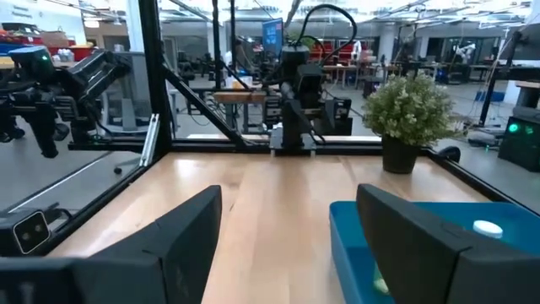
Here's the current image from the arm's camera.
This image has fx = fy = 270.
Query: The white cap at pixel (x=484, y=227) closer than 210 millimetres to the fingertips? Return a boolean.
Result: false
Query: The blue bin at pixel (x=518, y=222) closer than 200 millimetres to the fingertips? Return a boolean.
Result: false
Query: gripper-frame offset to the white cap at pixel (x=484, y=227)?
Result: right 243 millimetres, down 139 millimetres, forward 173 millimetres
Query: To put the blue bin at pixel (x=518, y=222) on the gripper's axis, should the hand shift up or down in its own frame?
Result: down
